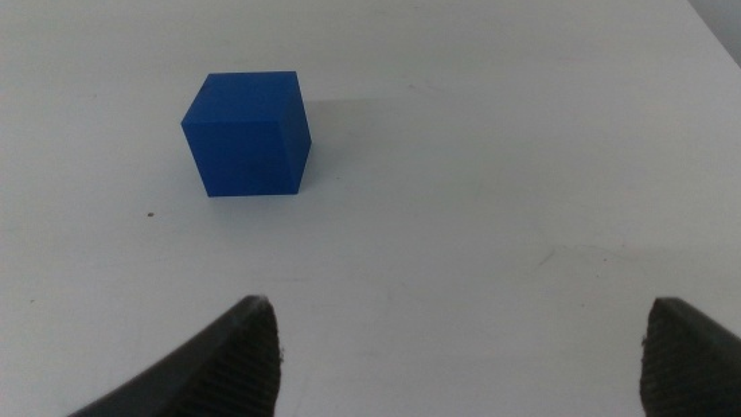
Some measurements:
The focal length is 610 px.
Q1. What's the minimum gripper opening that fits around the blue cube? Tell me briefly.
A1. Approximately 2.8 inches.

Q2. Please report the distance between the lens and the blue cube. Tell me briefly.
A2. It's roughly 12.4 inches from the lens.

